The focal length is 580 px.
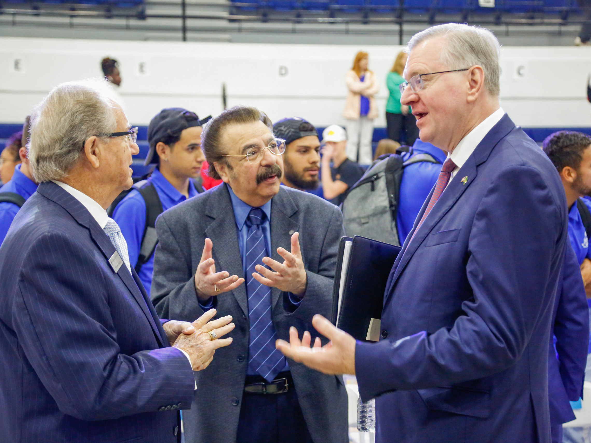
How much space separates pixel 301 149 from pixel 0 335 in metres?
2.19

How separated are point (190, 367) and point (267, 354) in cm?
49

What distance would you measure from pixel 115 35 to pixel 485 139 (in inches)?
414

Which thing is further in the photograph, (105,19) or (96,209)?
(105,19)

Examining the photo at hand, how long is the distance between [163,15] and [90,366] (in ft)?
29.5

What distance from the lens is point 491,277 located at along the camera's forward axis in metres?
1.21

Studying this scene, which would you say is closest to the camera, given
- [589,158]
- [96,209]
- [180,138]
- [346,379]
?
[96,209]

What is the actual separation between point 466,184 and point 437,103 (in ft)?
0.76

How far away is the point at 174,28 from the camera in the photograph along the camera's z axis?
10.9 metres

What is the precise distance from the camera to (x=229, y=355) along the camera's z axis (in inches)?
76.5

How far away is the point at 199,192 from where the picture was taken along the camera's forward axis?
3.60m

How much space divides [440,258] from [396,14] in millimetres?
10728

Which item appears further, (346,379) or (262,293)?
(346,379)

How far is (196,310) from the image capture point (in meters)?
1.94

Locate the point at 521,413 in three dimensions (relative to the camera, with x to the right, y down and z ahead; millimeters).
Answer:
(515, 436, 1303)

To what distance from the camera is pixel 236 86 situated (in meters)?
9.81

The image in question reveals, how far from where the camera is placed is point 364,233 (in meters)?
2.97

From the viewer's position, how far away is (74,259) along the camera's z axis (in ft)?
4.43

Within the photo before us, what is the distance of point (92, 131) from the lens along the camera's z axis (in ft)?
4.96

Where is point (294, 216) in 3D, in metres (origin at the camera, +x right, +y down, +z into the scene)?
(0.00, -0.02, 2.13)

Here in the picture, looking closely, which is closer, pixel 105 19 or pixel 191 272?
pixel 191 272

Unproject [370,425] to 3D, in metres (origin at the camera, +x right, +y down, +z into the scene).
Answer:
(0.29, 0.78, 2.21)

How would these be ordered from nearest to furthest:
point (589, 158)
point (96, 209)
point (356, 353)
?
point (356, 353) → point (96, 209) → point (589, 158)
